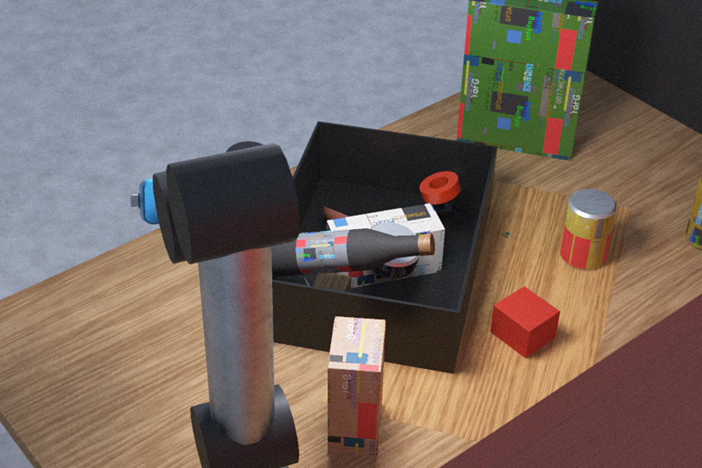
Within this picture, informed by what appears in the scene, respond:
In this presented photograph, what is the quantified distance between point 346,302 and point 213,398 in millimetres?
357

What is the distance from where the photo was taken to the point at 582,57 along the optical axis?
188.9 cm

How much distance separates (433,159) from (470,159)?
0.200 ft

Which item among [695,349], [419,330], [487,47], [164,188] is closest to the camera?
[695,349]

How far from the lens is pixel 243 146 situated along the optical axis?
183.2 cm

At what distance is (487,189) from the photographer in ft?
5.77

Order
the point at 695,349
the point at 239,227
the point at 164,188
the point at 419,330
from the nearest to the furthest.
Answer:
the point at 695,349, the point at 239,227, the point at 164,188, the point at 419,330

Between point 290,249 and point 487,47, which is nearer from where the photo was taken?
point 290,249

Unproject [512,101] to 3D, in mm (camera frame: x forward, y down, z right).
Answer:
(1979, -230, 279)

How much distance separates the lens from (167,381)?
160.7cm

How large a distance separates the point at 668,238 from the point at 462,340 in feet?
1.40

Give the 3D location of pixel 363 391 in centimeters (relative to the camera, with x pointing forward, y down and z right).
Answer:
(142.9, 19.7, 1.5)

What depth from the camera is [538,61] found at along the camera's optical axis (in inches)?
75.42

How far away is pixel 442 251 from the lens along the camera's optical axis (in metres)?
1.76

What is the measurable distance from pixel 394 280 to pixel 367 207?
0.610 feet

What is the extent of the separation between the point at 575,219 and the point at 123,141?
1.95 m

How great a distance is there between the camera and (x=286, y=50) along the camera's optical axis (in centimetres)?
380.1

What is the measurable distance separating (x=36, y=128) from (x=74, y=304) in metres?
1.84

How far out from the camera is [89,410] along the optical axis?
1.56 metres

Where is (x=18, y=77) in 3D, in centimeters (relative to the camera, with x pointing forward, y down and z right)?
(365.2, -50.2, -106.3)

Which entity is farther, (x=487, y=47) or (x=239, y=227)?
(x=487, y=47)

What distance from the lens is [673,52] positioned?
2065mm
